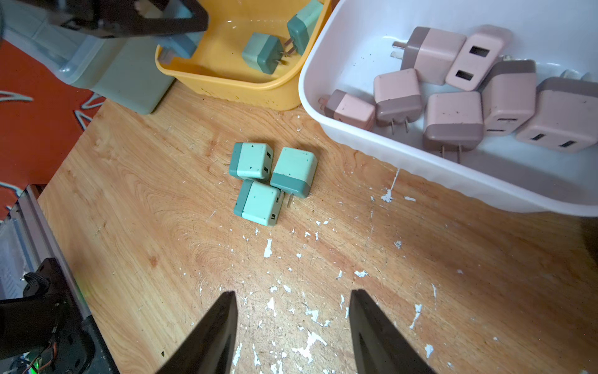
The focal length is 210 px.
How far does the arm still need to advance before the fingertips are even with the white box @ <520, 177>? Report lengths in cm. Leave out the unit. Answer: 10.4
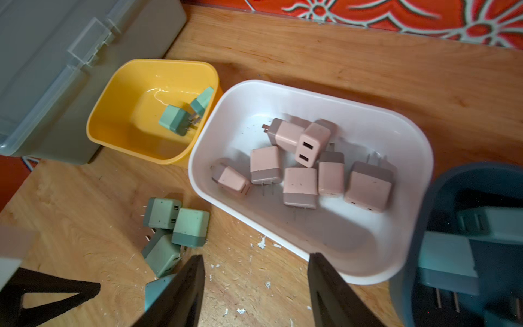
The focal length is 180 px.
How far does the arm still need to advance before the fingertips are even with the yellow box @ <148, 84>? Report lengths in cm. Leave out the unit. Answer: 34.9
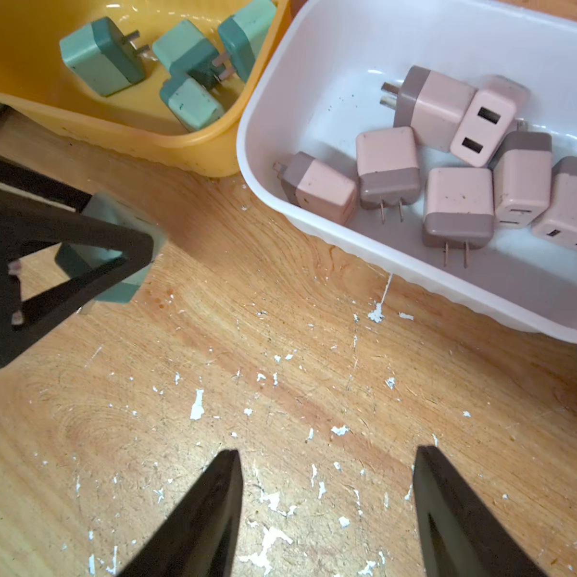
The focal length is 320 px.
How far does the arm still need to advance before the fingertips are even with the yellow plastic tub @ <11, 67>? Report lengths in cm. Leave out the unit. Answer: 25.4
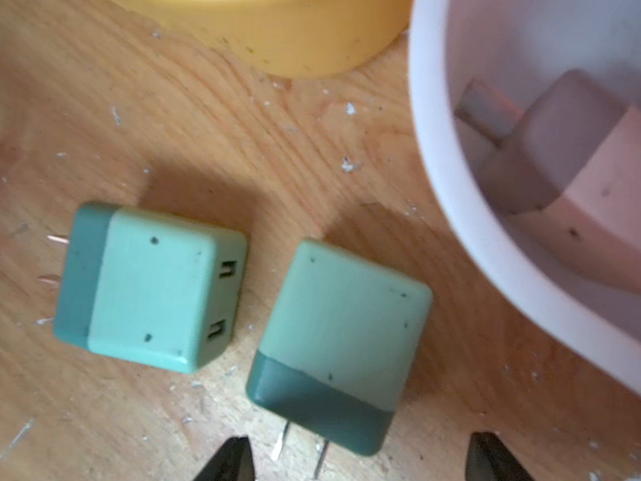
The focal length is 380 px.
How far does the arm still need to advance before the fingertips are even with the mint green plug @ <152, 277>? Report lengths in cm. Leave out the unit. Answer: 2.9
